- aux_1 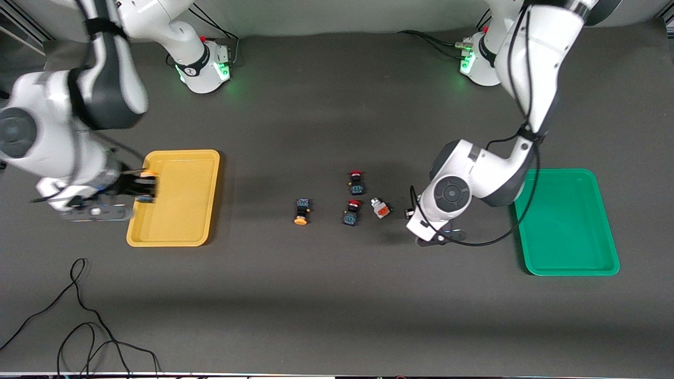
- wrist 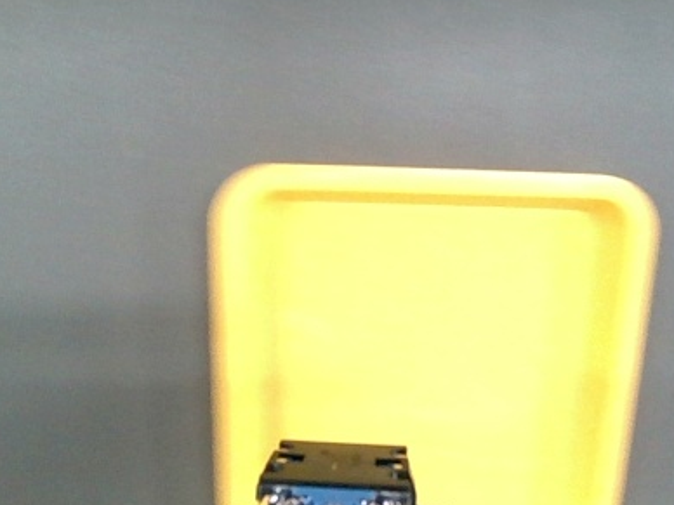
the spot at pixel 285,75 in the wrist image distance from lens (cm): 41
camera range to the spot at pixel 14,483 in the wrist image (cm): 45
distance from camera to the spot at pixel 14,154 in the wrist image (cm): 42
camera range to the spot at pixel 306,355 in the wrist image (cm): 44
